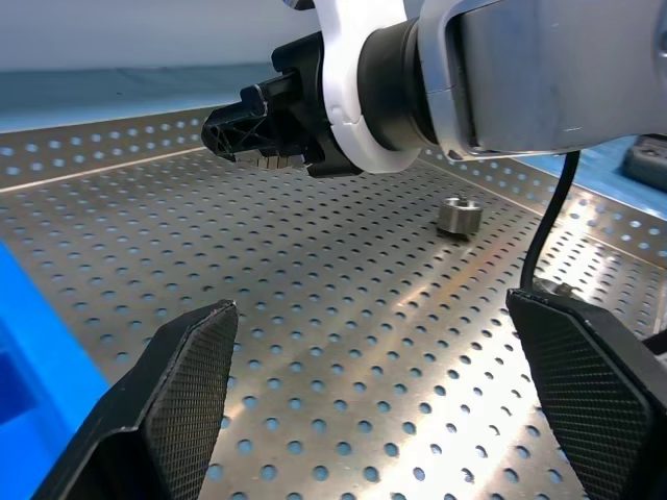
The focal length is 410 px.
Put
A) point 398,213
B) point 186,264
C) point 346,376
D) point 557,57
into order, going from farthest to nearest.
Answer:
1. point 398,213
2. point 186,264
3. point 346,376
4. point 557,57

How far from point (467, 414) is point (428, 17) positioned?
18.5cm

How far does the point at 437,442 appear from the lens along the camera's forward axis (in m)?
0.20

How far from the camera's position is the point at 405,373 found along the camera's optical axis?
22.5cm

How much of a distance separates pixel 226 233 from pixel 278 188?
83mm

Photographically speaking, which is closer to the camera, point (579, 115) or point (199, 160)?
point (579, 115)

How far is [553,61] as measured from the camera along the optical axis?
0.330 feet

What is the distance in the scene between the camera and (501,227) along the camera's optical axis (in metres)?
0.37

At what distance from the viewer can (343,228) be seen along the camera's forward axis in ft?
1.07

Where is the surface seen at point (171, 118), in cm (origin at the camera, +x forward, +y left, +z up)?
(36.0, 14.3, 12.0)

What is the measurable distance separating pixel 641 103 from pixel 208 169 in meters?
0.33

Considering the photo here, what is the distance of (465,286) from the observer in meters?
0.29

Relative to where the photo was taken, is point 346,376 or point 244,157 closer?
point 244,157

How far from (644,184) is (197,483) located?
61.8 centimetres

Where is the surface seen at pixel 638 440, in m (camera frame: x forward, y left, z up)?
(0.061, -0.046, -0.028)

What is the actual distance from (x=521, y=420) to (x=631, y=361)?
0.17 meters

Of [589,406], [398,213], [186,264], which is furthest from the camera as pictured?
[398,213]

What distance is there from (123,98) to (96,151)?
15.0cm

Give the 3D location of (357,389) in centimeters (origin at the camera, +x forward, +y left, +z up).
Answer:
(21.4, -1.3, -7.1)

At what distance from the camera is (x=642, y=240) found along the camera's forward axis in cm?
35.8

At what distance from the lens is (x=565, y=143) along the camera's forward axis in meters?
0.11

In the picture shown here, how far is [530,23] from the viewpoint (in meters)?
0.10

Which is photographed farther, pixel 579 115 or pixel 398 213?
pixel 398 213
